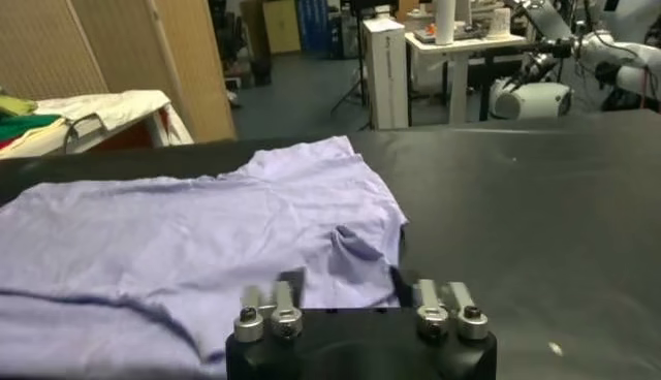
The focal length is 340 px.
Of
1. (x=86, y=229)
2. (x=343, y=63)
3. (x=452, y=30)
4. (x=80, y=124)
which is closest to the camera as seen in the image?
(x=86, y=229)

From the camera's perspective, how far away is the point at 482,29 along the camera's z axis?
4.092 ft

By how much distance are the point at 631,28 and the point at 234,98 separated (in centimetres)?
369.7

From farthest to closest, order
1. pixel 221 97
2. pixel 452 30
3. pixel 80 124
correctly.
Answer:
pixel 221 97
pixel 452 30
pixel 80 124

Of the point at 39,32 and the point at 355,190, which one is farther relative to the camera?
the point at 39,32

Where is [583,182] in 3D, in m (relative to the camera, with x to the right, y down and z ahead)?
(0.279, -0.015, 0.375)

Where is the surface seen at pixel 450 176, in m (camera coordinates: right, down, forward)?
(0.146, -0.024, 0.419)

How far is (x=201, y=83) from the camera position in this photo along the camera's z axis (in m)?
2.373

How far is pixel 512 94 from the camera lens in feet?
8.053

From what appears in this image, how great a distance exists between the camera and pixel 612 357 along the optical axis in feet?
0.684

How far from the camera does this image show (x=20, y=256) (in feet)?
1.214

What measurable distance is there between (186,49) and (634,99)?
2494 mm

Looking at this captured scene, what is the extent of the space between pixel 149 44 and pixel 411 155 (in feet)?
6.898

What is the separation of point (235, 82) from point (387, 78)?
4132 millimetres

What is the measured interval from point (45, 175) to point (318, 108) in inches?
121.97

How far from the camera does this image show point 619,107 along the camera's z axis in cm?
167.7

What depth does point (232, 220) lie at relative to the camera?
1.266 feet

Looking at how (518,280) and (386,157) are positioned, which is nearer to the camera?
(518,280)

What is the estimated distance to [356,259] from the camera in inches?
11.08

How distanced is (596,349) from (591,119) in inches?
16.97

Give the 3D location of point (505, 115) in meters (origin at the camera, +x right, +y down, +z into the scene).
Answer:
(1.304, -0.608, 2.550)

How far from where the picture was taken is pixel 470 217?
34.6 centimetres

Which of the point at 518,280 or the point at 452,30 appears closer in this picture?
the point at 518,280
